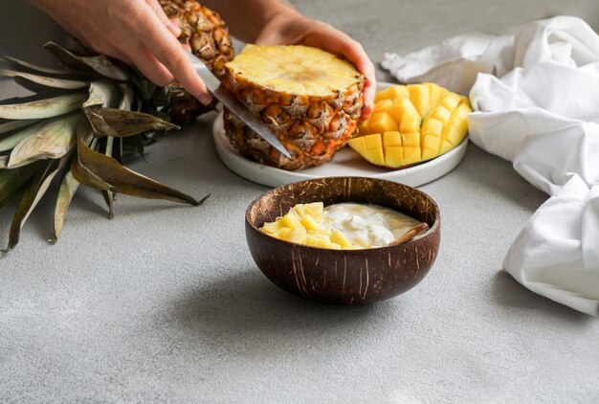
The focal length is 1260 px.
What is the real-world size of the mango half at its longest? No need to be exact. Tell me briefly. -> Roughly 5 inches at its longest.
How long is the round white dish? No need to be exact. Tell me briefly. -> Somewhere around 9 inches.
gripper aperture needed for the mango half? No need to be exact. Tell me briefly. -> About 3 inches across.
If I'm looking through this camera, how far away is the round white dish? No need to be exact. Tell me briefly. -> About 47 inches from the camera.
